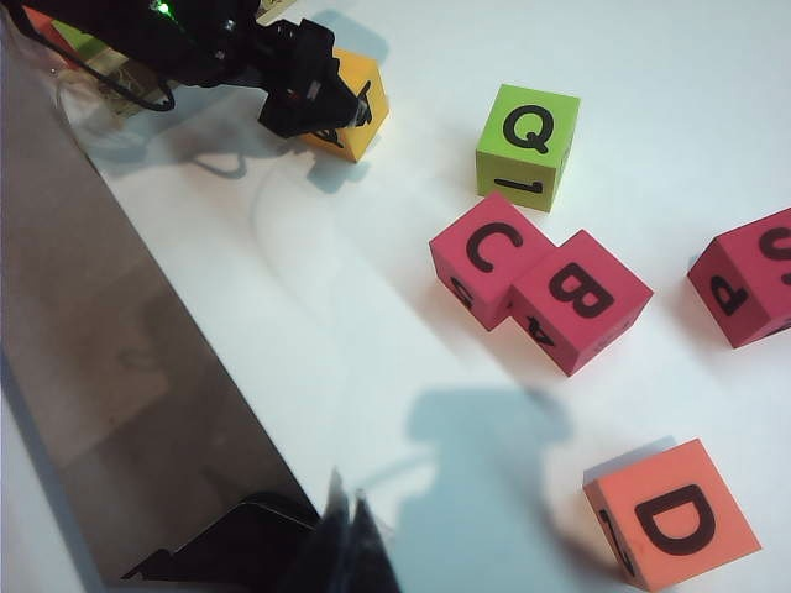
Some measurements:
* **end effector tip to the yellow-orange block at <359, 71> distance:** 33.5 centimetres.
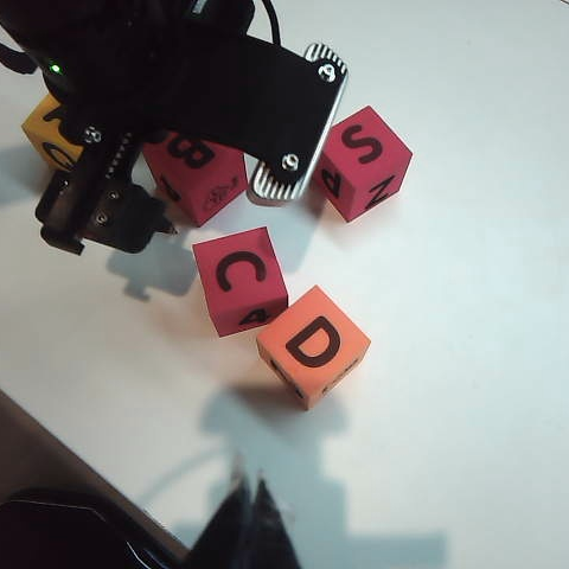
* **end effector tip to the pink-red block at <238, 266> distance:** 25.3 centimetres.
